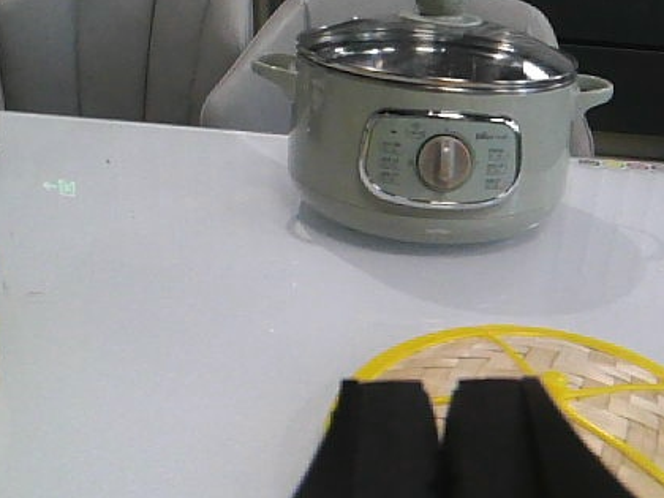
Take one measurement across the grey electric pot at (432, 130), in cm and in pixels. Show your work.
Actual size ≈ 25.0 cm
Edge pixels: (298, 38), (553, 206)
Size in pixels = √((553 − 298)² + (206 − 38)²) = 305 px
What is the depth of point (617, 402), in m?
0.399
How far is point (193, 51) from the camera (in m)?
1.444
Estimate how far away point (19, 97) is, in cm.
144.1
